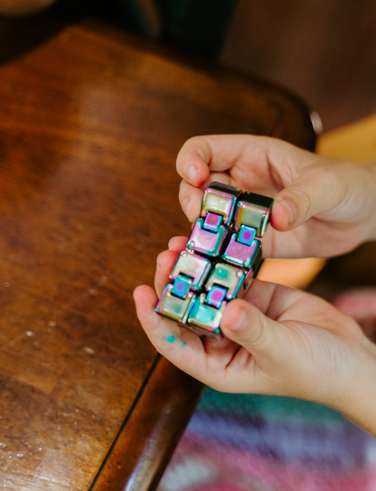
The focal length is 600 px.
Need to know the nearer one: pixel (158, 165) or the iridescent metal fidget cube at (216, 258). the iridescent metal fidget cube at (216, 258)
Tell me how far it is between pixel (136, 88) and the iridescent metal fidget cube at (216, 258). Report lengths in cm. 15.5 cm
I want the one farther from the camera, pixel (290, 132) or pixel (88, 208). pixel (290, 132)
